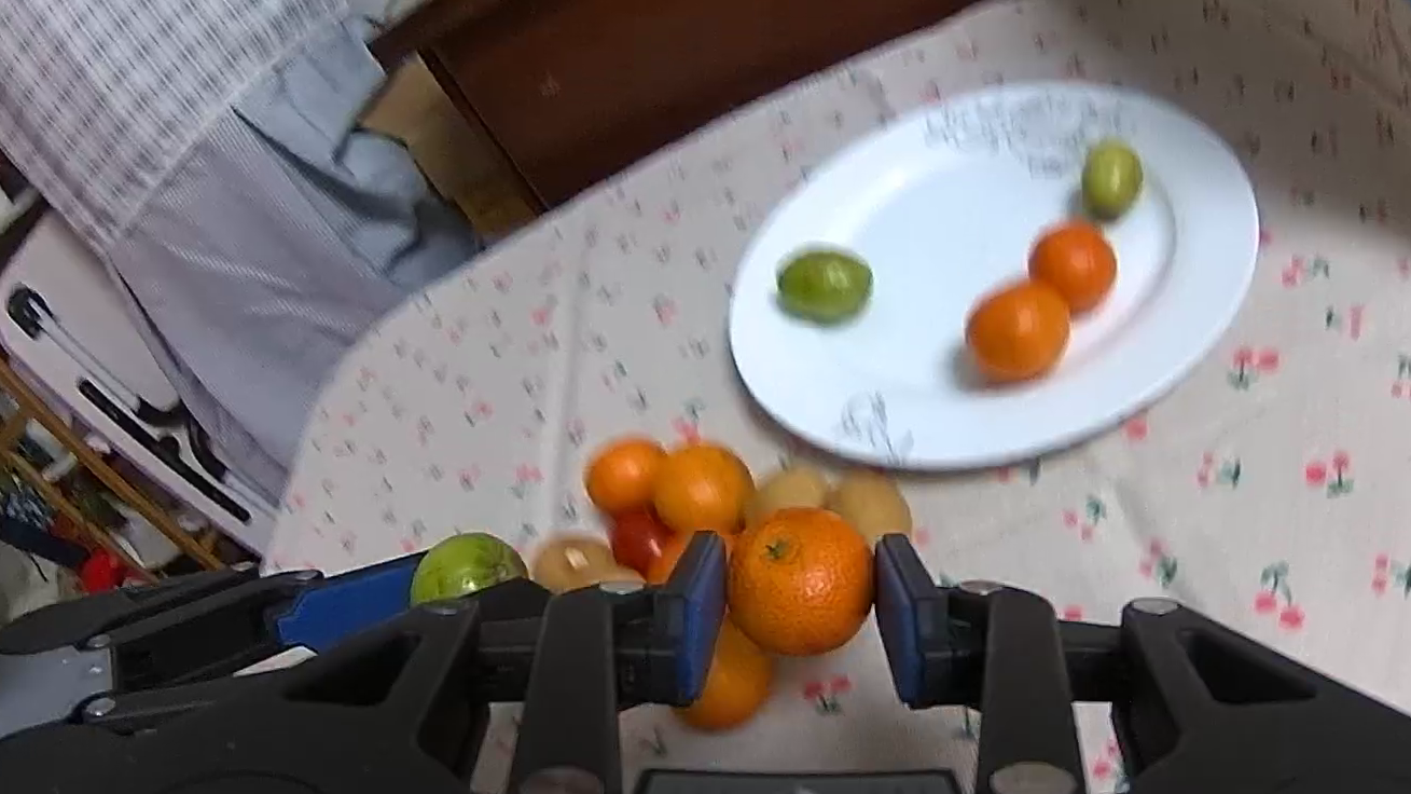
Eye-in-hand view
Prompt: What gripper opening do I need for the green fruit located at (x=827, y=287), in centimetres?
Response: Somewhere near 3.5 cm.

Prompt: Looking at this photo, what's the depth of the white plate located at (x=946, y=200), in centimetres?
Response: Maybe 33.0 cm.

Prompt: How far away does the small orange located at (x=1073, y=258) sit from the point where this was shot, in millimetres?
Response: The small orange located at (x=1073, y=258) sits about 244 mm away.

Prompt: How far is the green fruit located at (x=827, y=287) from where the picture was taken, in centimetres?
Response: I'd say 29.4 cm.

